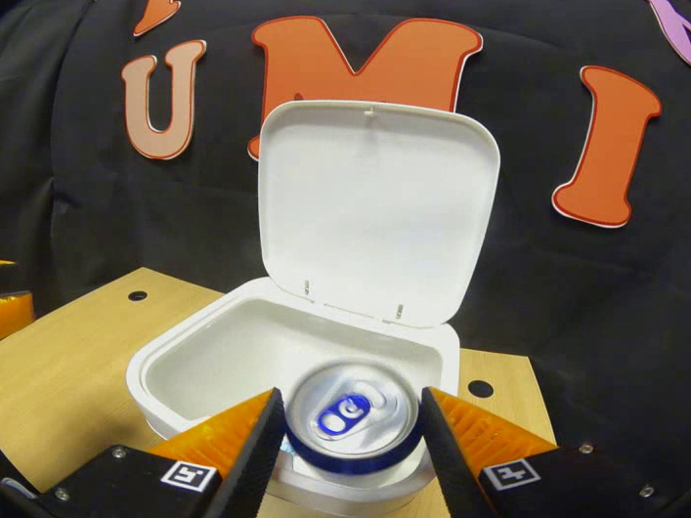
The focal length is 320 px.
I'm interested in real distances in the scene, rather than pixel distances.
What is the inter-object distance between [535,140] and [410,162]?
0.29 m

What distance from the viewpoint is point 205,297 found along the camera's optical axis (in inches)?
27.99

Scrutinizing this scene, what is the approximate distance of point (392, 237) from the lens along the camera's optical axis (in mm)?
241

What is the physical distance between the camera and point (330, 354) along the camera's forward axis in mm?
298

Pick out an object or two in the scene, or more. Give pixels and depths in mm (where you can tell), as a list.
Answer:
- pop can (355, 419)
- open garbage bin (181, 369): 210 mm

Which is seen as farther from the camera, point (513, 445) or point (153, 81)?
point (153, 81)

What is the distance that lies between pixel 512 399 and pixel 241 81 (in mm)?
805

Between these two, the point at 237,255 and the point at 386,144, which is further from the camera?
the point at 237,255

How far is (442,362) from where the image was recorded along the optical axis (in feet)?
0.73

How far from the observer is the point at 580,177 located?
35.9cm

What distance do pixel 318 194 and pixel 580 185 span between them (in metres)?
0.40

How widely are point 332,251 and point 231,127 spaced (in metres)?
0.39

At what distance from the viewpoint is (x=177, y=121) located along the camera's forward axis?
0.50 m

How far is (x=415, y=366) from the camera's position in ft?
0.84

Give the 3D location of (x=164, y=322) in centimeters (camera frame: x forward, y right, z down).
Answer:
(59.0, -39.7, 15.6)

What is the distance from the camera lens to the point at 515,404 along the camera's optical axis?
458 mm

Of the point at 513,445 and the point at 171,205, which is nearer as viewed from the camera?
the point at 513,445

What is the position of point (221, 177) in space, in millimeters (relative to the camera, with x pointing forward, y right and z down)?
(545, -237, -177)
